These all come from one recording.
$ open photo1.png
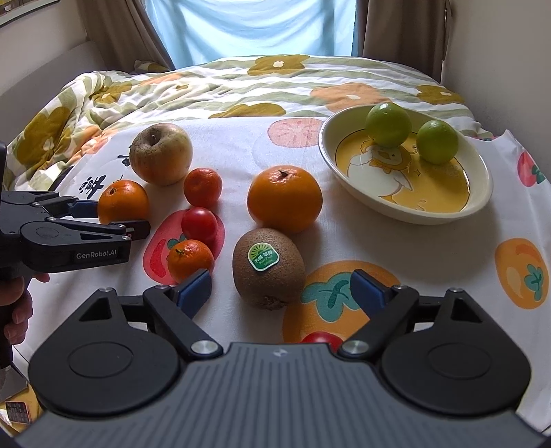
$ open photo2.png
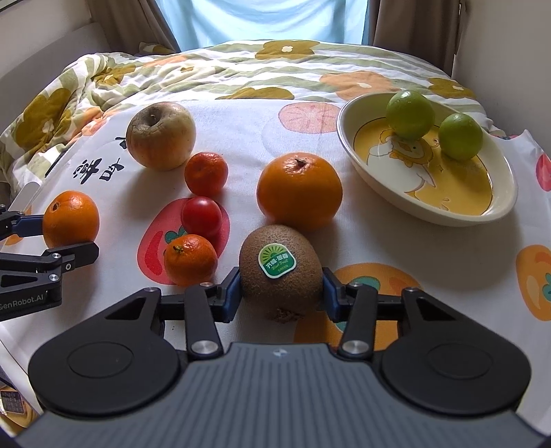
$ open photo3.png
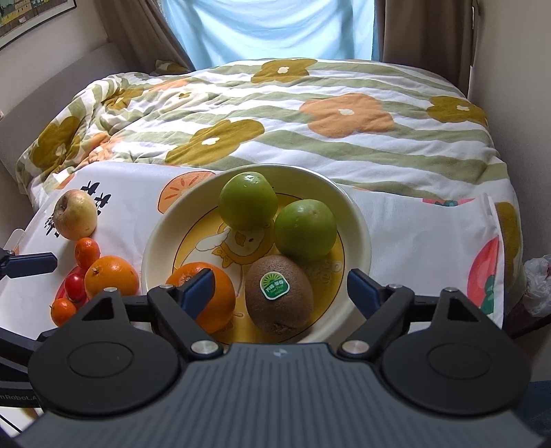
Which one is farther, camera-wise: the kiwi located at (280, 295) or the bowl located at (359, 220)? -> The bowl.
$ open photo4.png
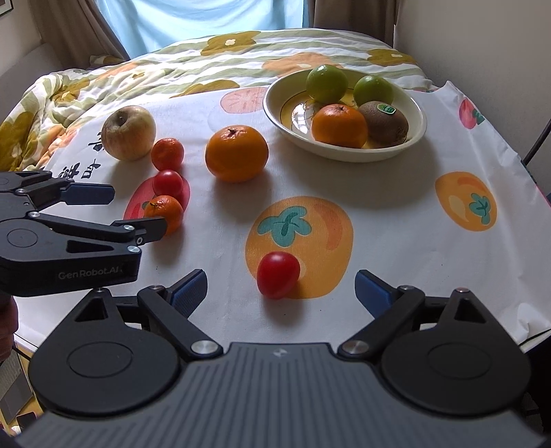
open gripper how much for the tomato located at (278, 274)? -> Roughly 3.0 cm.
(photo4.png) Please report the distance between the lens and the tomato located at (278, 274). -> Roughly 17.4 cm.
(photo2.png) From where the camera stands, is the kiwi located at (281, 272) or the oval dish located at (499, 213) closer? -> The kiwi.
